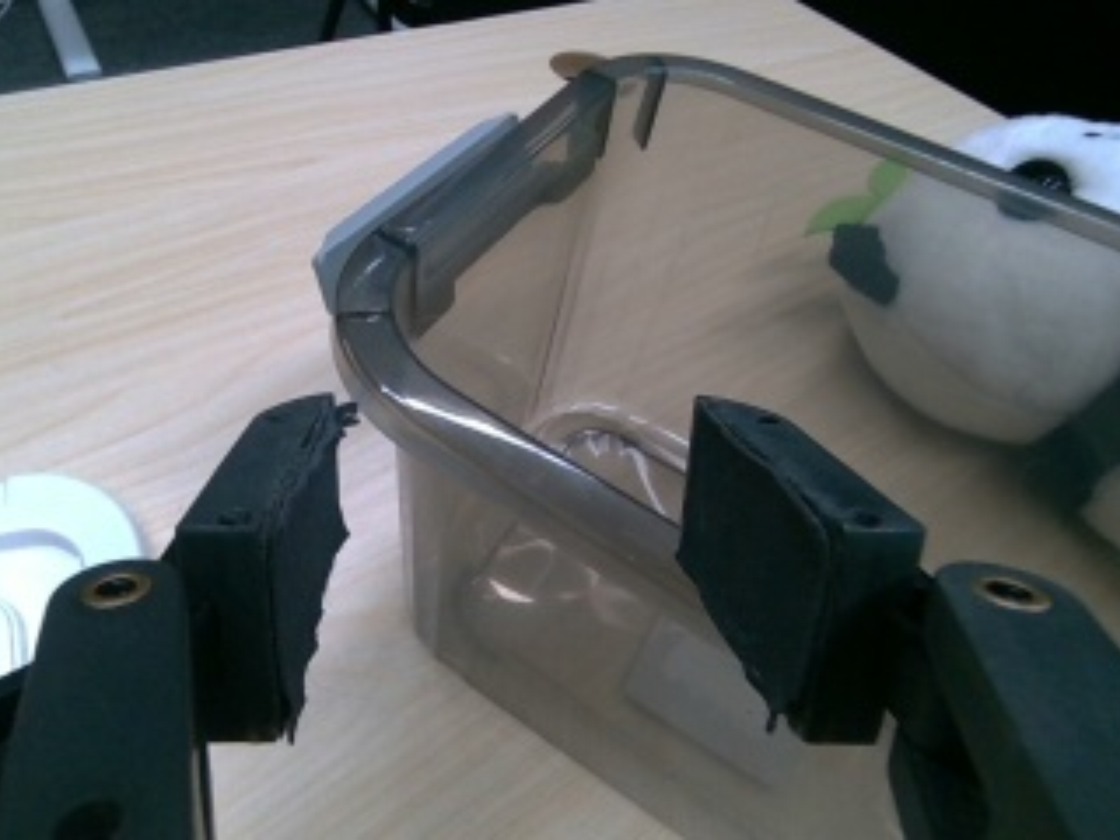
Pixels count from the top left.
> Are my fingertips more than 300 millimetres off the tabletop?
no
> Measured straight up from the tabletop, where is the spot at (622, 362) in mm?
26 millimetres
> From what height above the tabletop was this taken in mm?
223 millimetres
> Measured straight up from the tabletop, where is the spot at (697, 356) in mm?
36 millimetres
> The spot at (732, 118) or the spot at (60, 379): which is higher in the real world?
the spot at (732, 118)
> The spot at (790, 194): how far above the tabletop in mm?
102 millimetres
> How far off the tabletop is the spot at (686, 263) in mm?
71 millimetres
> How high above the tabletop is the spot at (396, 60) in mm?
0 millimetres
